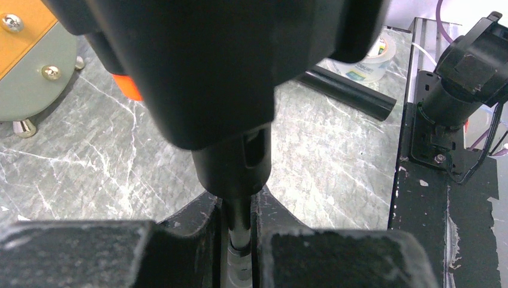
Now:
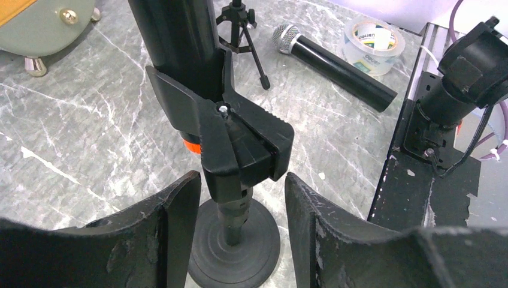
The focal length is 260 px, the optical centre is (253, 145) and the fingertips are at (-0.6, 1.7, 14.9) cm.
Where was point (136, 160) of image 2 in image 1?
[137, 212]
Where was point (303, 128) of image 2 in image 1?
[304, 151]
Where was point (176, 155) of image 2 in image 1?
[177, 201]
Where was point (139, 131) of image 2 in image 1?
[136, 180]
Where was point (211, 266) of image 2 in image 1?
out of view
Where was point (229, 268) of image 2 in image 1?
out of view
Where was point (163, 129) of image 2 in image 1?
[161, 174]
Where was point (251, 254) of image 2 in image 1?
out of view
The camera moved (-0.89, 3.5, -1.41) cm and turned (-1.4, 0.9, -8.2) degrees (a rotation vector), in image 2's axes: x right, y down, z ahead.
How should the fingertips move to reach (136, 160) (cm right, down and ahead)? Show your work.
In image 1: (137, 212)
Lens distortion: small
With the camera's turn undone = (137, 212) rotated by (1.4, -0.9, 8.2) degrees = (125, 188)
Shift in y = 188 − 160 = 28 px
Pixels from centre = 188 − 145 = 43 px
Depth = (focal length × move down − pixels from centre × move ahead) ÷ shift = (260 × 3.5 − 43 × (-1.41)) ÷ 28 = (910 − (-60.63)) ÷ 28 = 970.63 ÷ 28 = 34.7 cm
Right of the camera = (x − centre x) × depth ÷ focal length = (136 − 253) × 34.7 ÷ 260 = -15.6 cm
Down from the camera = (y − centre y) × depth ÷ focal length = (160 − 145) × 34.7 ÷ 260 = 2.0 cm
From the fingertips = (right, down, depth) − fingertips = (-15.6, 2.0, 34.7) − (-0.6, 1.7, 14.9) = (-15.0, 0.3, 19.8) cm
Would closing now pinch that exact spot? no
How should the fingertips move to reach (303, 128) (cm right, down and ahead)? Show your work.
In image 1: (304, 151)
Lens distortion: small
With the camera's turn undone = (304, 151) rotated by (1.4, -0.9, 8.2) degrees = (299, 152)
Shift in y = 152 − 128 = 24 px
Pixels from centre = 152 − 145 = 7 px
Depth = (focal length × move down − pixels from centre × move ahead) ÷ shift = (260 × 3.5 − 7 × (-1.41)) ÷ 24 = (910 − (-9.87)) ÷ 24 = 919.87 ÷ 24 = 38.3 cm
Right of the camera = (x − centre x) × depth ÷ focal length = (303 − 253) × 38.3 ÷ 260 = 7.4 cm
Down from the camera = (y − centre y) × depth ÷ focal length = (128 − 145) × 38.3 ÷ 260 = -2.5 cm
From the fingertips = (right, down, depth) − fingertips = (7.4, -2.5, 38.3) − (-0.6, 1.7, 14.9) = (8.0, -4.2, 23.4) cm
Would closing now pinch that exact spot? no
